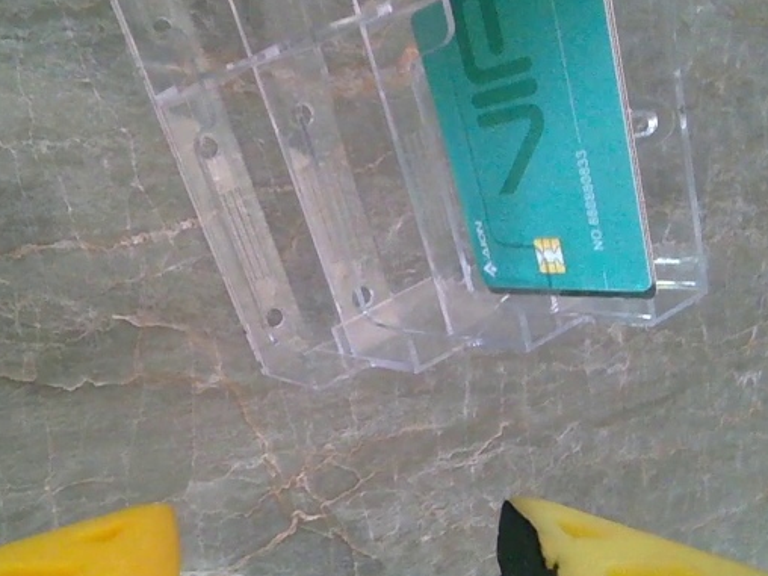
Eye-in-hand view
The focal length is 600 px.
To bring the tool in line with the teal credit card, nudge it right.
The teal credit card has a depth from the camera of 0.152 m.
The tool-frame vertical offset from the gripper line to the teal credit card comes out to 0.059 m up.
